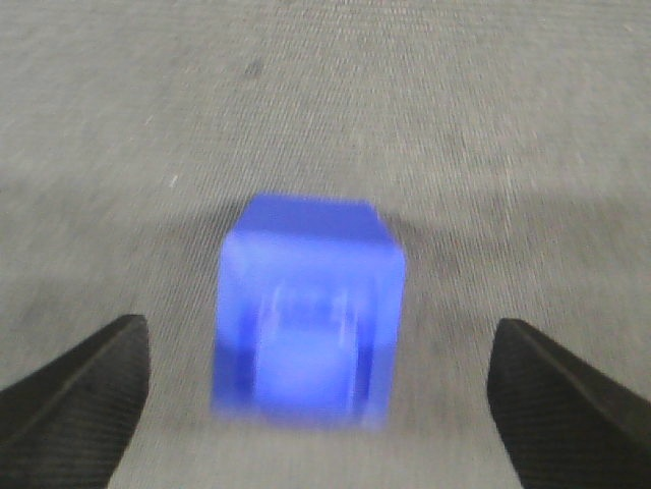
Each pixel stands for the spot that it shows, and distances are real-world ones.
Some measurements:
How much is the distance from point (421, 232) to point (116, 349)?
About 5.0 in.

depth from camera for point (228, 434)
About 8.5 in.

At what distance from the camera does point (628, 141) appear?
About 7.6 in.

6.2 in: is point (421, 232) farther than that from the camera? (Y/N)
Y.

